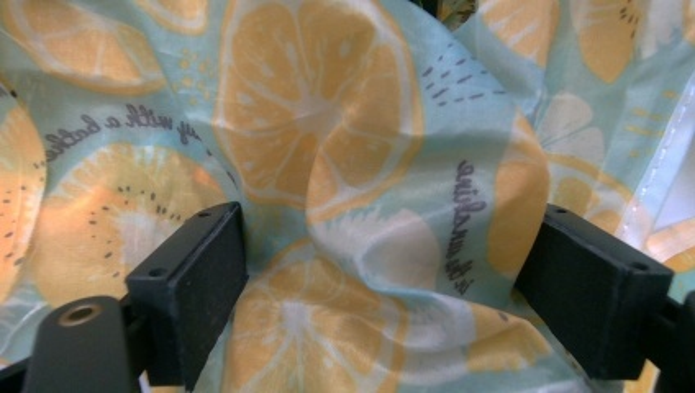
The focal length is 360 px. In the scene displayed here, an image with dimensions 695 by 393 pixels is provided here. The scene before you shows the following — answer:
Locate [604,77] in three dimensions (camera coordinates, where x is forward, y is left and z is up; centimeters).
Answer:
(10.1, -7.4, 3.4)

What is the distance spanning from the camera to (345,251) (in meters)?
0.079

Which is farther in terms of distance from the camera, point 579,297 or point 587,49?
point 587,49

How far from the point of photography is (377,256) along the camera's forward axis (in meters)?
0.078

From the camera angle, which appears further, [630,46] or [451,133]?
[630,46]

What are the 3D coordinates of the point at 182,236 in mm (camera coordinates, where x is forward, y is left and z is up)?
(78, 36, -9)

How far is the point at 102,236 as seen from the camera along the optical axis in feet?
0.336

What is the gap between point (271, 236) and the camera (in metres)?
0.098

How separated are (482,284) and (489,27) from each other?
0.065 metres

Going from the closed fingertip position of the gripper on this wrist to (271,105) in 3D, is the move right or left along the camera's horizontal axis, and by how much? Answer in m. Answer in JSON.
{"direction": "left", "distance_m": 0.028}

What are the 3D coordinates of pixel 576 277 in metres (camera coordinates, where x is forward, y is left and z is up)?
(0.075, -0.049, -0.017)

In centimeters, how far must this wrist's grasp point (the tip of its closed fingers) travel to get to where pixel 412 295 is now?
3.7

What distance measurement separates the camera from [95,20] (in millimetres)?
107

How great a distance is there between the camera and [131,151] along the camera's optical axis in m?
0.109

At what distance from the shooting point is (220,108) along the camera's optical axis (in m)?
0.091

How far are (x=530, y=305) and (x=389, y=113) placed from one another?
2.37 inches

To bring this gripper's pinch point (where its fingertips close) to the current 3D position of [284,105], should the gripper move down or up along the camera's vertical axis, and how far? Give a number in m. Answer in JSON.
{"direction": "up", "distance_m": 0.029}

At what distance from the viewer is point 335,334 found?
0.086m

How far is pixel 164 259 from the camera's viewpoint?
6.8 cm

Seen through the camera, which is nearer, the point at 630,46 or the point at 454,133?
the point at 454,133

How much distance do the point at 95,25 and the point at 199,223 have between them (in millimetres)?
75

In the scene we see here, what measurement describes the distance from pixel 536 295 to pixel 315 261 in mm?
55

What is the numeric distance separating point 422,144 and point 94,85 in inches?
3.91

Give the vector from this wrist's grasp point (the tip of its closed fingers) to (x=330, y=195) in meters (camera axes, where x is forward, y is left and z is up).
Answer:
(-0.030, 0.013, 0.007)

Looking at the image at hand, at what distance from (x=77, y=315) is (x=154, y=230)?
0.044 metres
